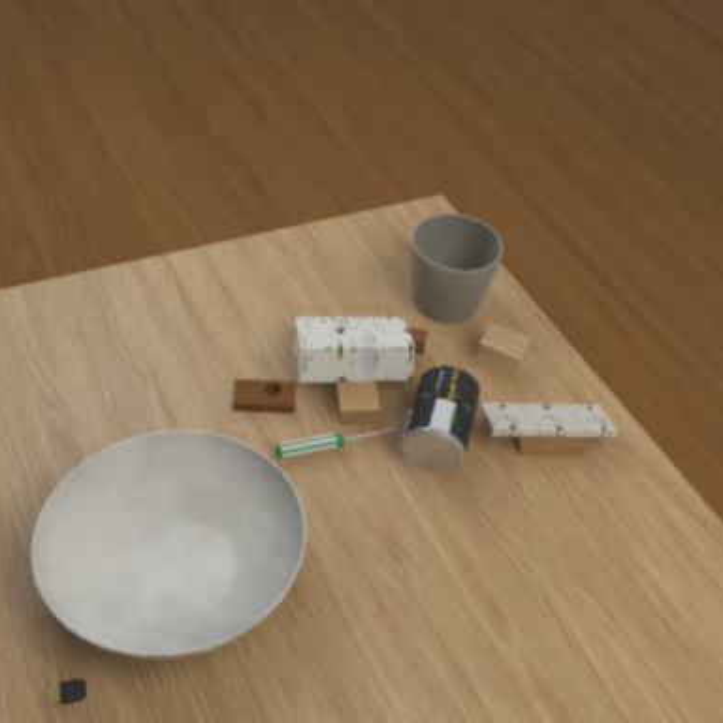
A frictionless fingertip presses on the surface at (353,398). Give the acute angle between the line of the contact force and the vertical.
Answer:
roughly 0 degrees
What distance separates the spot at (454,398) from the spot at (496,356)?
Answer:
roughly 13.9 centimetres
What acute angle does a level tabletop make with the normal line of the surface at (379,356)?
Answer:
roughly 21 degrees
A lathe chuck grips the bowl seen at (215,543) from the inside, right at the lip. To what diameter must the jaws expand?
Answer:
roughly 25.0 centimetres
